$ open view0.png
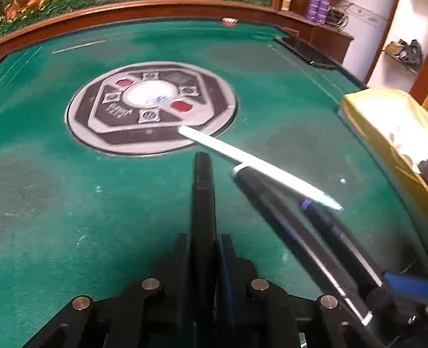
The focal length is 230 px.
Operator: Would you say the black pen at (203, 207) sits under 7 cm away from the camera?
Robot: No
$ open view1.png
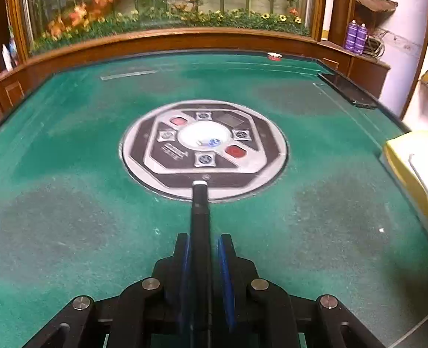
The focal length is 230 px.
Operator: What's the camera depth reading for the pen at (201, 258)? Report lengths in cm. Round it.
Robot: 14
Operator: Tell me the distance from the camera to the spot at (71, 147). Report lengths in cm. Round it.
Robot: 24
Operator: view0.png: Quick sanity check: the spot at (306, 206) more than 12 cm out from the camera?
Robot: Yes
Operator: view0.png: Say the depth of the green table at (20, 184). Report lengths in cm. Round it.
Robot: 14
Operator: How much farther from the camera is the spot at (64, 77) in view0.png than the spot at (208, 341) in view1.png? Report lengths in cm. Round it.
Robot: 16
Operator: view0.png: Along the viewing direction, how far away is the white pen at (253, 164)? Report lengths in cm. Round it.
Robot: 19
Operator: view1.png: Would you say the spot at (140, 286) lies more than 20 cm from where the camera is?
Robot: No
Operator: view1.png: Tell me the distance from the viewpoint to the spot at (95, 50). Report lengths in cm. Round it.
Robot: 97
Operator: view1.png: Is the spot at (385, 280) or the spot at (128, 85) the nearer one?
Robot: spot at (385, 280)
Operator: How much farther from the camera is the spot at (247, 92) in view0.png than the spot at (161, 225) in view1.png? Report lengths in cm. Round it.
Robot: 9
